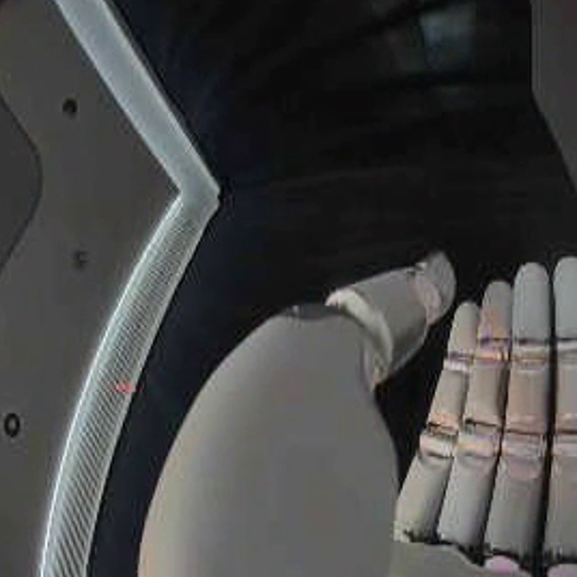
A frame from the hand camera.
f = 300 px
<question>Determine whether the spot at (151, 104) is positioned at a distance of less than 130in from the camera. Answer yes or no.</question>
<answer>Yes</answer>
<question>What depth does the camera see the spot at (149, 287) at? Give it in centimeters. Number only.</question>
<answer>149.5</answer>
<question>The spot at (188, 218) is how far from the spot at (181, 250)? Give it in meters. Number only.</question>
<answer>0.162</answer>
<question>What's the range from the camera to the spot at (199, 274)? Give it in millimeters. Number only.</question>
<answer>1419</answer>
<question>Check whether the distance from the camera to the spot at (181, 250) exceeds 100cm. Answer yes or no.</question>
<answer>Yes</answer>
